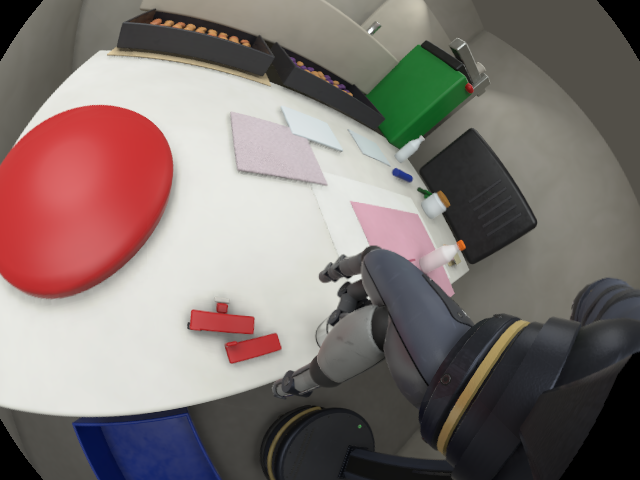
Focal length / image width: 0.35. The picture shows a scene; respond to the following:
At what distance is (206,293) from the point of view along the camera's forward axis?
28.3cm

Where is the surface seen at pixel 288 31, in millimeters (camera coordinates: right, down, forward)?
(-179, -1182, 846)

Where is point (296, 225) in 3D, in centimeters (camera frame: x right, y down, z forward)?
(-4.9, -3.0, 45.9)

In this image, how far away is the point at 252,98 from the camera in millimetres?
626

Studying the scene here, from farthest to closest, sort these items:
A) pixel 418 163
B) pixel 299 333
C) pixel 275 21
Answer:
pixel 418 163
pixel 275 21
pixel 299 333

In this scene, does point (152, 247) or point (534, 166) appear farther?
point (534, 166)

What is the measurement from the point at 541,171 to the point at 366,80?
1609 millimetres

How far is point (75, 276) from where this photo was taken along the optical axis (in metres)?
0.146

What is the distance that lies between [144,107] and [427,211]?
3.963ft

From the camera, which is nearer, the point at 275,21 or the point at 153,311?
the point at 153,311

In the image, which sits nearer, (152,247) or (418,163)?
(152,247)

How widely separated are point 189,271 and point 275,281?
0.472ft

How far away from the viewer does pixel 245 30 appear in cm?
76.1

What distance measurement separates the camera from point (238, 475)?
532mm

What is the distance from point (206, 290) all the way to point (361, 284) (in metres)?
0.233

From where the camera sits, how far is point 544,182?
1.078 meters

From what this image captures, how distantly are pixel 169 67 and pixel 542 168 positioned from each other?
2.406 meters

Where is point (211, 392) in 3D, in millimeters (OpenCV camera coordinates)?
(-141, 199, 215)

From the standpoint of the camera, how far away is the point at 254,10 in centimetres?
66.3

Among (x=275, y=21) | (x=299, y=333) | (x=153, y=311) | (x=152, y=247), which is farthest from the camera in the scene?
(x=275, y=21)

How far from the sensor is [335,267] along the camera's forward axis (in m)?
0.181

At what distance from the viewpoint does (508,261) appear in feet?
4.484

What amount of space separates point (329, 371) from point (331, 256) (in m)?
0.379
